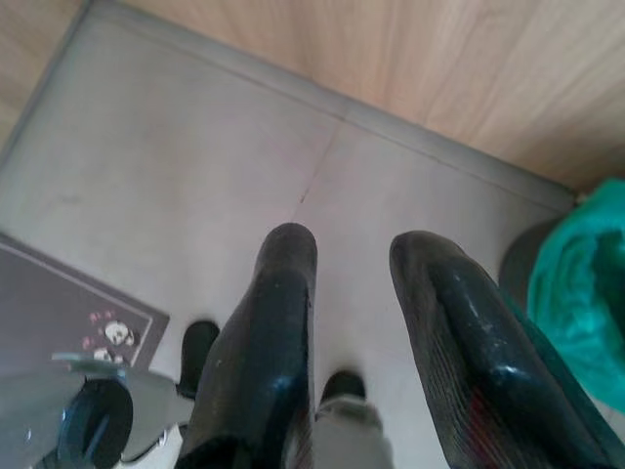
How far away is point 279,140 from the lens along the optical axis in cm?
70.6

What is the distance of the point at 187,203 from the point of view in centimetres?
70.2

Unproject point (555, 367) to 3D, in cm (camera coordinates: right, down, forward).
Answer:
(3.8, 2.2, 6.0)

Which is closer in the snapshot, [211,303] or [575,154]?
[575,154]

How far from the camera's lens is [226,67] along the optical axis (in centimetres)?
73.0

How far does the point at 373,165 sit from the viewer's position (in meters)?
0.68

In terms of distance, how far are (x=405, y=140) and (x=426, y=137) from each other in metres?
0.04

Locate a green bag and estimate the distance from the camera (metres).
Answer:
(581, 283), 0.411 metres

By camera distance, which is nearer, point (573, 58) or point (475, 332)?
point (475, 332)

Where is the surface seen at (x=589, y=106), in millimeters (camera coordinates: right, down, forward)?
(298, -129, 418)

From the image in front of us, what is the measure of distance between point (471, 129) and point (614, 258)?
261mm

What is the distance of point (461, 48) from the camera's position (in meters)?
0.43

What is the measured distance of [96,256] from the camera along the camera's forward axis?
0.70 meters

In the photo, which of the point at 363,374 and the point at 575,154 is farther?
the point at 363,374

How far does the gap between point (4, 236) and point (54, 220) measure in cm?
10.1

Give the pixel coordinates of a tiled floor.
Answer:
[195,157]

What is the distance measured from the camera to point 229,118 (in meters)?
0.72

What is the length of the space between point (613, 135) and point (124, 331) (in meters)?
0.76

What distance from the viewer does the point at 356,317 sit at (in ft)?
2.12
